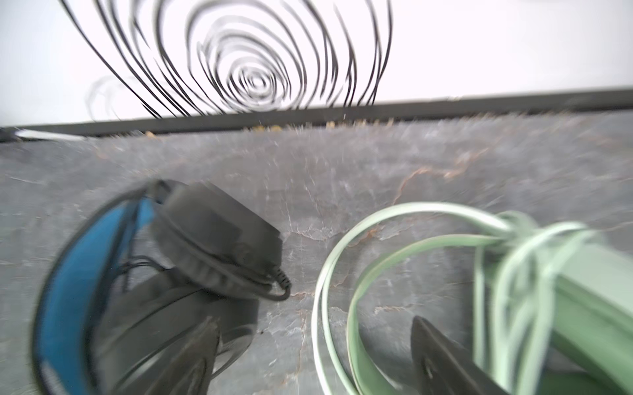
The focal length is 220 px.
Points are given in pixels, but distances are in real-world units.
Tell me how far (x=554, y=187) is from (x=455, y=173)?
0.293 ft

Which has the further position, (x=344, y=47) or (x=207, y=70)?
(x=207, y=70)

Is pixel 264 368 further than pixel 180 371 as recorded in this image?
Yes

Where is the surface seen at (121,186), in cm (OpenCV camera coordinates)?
(-23.2, -1.6, 26.5)

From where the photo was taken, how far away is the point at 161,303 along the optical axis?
0.421ft

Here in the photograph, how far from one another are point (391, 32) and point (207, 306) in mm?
265

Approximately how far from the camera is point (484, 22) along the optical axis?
0.655ft

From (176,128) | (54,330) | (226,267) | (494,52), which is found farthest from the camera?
(176,128)

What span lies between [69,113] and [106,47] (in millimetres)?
160

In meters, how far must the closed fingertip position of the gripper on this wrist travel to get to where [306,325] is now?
0.122

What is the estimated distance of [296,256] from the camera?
0.220 metres

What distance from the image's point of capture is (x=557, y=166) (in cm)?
21.9

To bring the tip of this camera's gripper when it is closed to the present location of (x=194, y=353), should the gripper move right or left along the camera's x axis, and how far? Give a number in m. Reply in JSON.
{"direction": "left", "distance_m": 0.039}

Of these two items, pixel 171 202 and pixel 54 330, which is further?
pixel 54 330

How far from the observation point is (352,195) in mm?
232

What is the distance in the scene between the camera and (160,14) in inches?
8.06

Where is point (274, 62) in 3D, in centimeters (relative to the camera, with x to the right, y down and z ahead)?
(-4.5, -14.4, 24.5)

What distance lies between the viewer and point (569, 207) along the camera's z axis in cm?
20.7

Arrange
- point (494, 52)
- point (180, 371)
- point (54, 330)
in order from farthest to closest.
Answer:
point (494, 52) > point (54, 330) > point (180, 371)

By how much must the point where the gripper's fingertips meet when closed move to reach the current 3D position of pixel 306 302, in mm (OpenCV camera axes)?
(-7, 38, 114)

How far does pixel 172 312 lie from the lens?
12.8cm

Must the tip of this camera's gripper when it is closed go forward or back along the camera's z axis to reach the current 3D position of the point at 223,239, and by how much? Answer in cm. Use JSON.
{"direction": "forward", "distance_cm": 4.5}

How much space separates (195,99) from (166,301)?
0.826ft

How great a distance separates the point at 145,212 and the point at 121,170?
0.127 metres

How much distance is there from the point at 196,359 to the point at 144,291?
8.4 cm

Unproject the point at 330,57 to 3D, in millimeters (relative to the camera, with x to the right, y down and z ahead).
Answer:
(17, -144, 238)

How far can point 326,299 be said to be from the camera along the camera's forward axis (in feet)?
0.679
